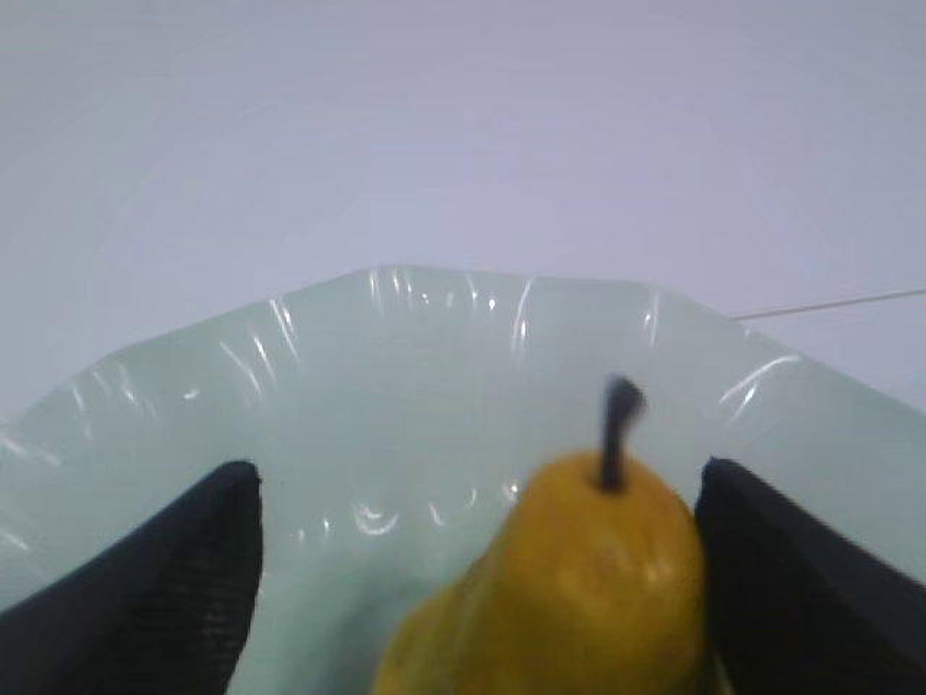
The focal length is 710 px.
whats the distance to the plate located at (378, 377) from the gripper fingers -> 75 mm
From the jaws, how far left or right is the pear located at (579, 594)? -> Right: 12 mm
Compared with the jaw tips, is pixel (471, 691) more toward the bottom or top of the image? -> Bottom
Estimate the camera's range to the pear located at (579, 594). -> 86 mm
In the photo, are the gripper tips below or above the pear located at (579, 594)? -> Above
